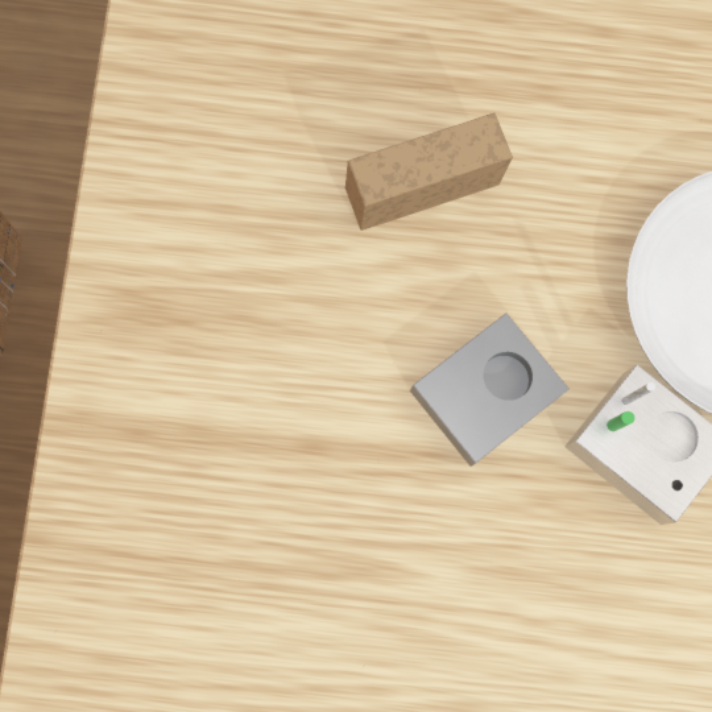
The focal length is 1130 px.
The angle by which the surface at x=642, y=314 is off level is 30 deg.
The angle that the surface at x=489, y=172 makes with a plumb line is 0 deg.
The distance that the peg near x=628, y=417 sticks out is 3 cm.
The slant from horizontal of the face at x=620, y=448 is 0 deg.
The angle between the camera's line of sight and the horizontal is 79 deg.
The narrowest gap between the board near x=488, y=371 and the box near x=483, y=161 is 7 cm.
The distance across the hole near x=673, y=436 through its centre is 3 cm.
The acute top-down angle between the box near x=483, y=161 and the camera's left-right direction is 20 deg.
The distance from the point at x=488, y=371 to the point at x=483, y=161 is 11 cm.
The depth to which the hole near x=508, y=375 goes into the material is 1 cm.
